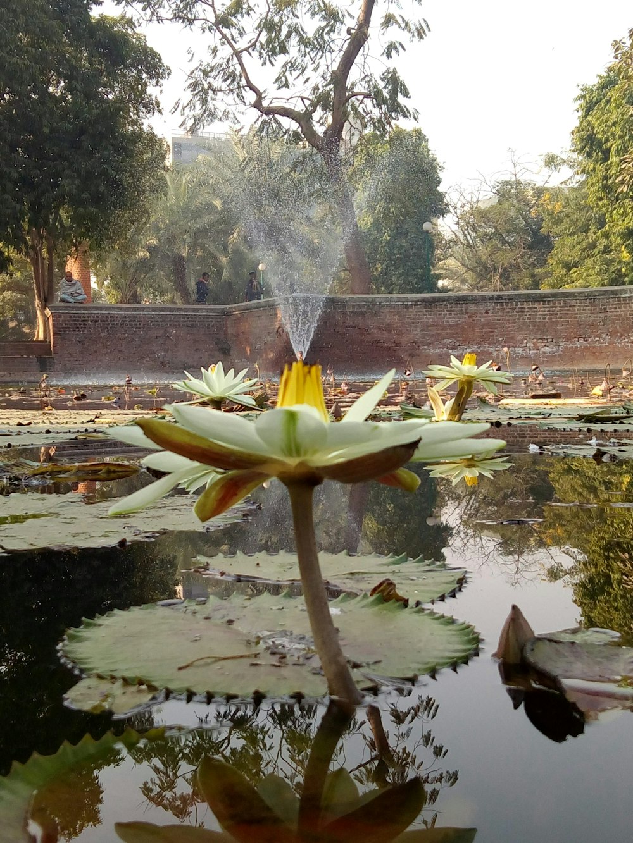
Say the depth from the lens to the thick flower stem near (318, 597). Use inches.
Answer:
Roughly 21.8 in
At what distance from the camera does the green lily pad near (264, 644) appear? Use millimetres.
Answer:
Roughly 656 mm
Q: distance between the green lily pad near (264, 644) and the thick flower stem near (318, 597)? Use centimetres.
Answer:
Roughly 11.4 cm
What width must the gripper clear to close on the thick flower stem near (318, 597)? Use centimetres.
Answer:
Roughly 1.1 cm
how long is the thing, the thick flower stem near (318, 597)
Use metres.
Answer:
Roughly 0.109 m
